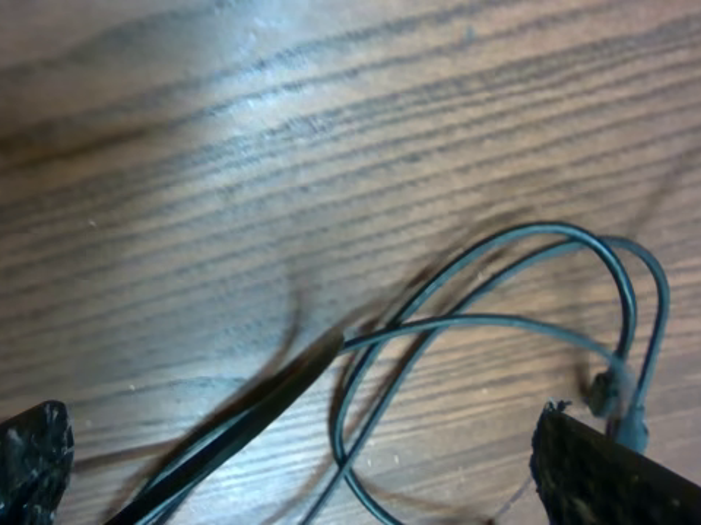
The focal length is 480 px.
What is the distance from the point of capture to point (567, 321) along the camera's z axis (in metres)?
0.22

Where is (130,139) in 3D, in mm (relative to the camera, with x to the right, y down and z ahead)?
(-64, -36, 133)

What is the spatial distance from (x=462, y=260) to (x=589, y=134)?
68 millimetres

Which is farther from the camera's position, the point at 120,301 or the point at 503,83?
the point at 503,83

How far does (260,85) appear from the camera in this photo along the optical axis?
14.1cm

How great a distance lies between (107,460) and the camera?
162 mm

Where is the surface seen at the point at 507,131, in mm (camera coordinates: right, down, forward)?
(56, -47, 175)

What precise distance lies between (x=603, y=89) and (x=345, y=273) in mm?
118

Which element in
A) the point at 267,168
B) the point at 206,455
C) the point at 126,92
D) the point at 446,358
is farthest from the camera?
the point at 446,358

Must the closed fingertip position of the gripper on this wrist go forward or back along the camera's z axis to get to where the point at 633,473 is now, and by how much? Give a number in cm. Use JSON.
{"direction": "back", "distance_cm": 2.2}

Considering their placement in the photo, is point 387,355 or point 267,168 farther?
point 387,355

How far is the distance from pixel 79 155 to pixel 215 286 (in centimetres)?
5.7

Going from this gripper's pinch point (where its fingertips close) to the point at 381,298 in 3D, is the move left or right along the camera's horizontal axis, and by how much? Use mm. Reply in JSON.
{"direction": "right", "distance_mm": 21}

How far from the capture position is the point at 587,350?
22.7 cm

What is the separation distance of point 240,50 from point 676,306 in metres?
0.23

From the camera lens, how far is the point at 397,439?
0.20 m

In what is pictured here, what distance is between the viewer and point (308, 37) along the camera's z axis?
14.1cm

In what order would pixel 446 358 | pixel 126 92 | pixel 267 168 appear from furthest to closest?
pixel 446 358 > pixel 267 168 > pixel 126 92

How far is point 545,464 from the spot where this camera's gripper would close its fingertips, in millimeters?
47

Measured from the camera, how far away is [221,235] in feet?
0.49

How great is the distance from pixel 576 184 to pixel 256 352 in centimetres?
13.9

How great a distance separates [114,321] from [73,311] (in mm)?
13

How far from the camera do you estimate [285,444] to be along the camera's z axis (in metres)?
0.18

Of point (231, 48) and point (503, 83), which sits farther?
point (503, 83)

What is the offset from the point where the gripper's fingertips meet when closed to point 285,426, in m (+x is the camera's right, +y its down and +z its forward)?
(-0.016, 0.030, 0.088)

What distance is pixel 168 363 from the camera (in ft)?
0.52

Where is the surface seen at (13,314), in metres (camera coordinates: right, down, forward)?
(-0.103, 0.016, 0.136)
